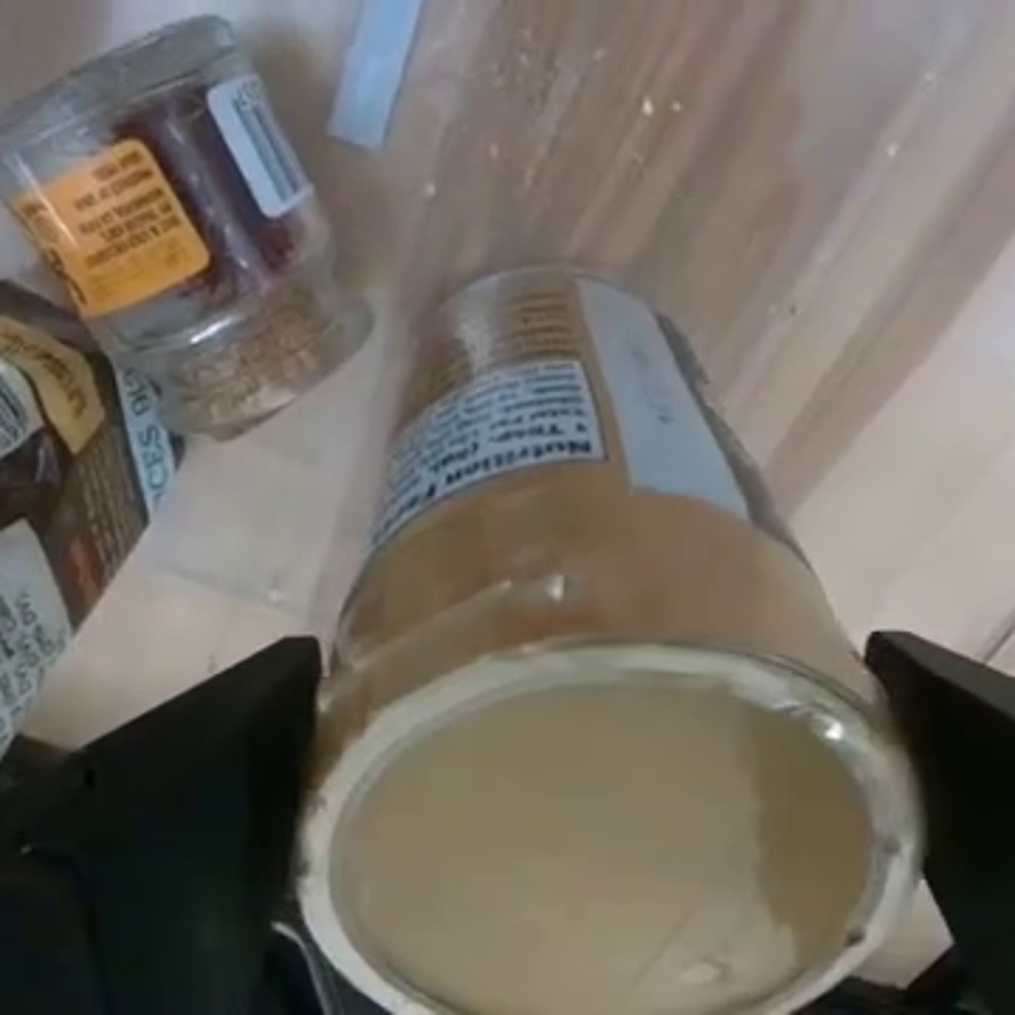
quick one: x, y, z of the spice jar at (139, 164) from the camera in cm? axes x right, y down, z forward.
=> (-5.1, -4.6, 12.0)
